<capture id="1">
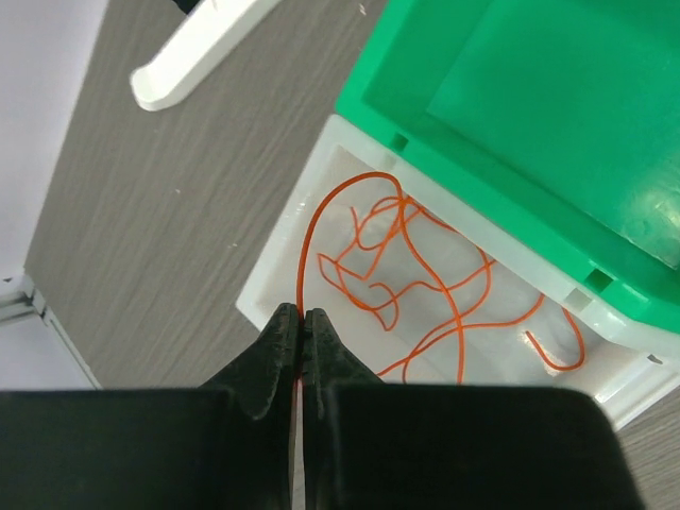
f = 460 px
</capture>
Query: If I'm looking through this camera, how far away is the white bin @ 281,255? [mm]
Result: 236 mm
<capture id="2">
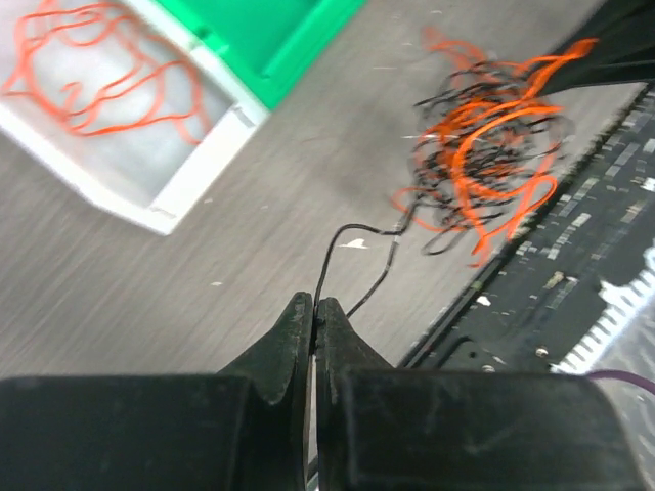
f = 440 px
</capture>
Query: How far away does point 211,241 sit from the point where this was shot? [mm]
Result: 365 mm
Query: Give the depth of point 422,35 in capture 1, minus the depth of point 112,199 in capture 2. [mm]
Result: -84 mm
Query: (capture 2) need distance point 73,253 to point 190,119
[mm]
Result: 147 mm
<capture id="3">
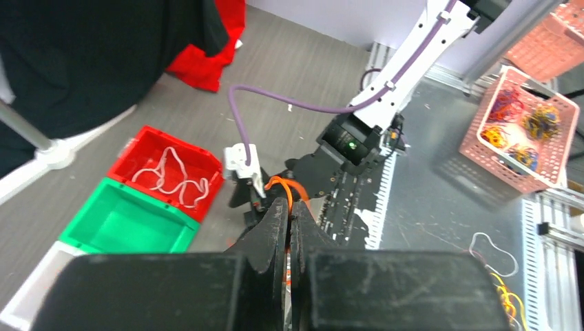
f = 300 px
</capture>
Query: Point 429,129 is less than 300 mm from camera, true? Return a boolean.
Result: false
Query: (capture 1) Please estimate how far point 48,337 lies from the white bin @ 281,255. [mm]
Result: 525 mm
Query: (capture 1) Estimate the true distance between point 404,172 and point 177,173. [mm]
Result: 241 mm
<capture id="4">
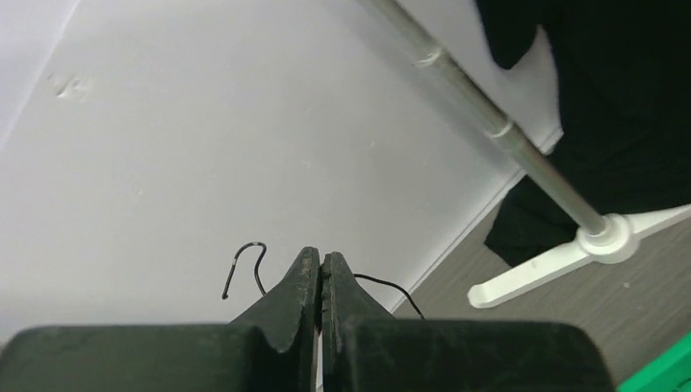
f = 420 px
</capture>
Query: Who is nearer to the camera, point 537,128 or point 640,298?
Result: point 640,298
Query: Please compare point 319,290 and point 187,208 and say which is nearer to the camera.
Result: point 319,290
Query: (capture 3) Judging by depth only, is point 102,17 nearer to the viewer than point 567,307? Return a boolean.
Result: true
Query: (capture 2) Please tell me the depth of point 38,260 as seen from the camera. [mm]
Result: 355 mm
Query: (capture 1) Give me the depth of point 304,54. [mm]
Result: 292 mm
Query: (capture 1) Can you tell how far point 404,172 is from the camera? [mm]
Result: 193 mm
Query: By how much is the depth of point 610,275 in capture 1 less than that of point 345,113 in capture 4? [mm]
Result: 358 mm
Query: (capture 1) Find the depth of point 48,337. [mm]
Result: 594 mm
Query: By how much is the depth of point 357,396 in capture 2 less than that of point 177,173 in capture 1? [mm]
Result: 335 mm
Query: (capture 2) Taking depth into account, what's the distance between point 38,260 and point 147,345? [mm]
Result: 112 mm
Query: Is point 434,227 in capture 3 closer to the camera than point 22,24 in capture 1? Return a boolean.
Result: false
